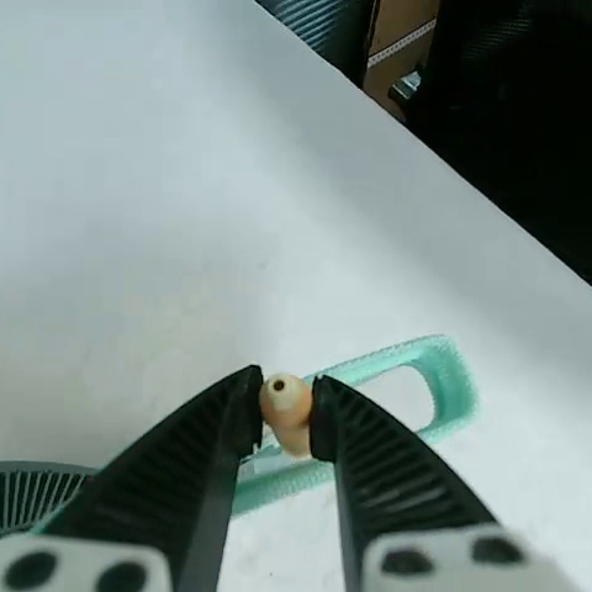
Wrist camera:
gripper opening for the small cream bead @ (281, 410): 1.1 centimetres
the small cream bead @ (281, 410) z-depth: 13.0 centimetres
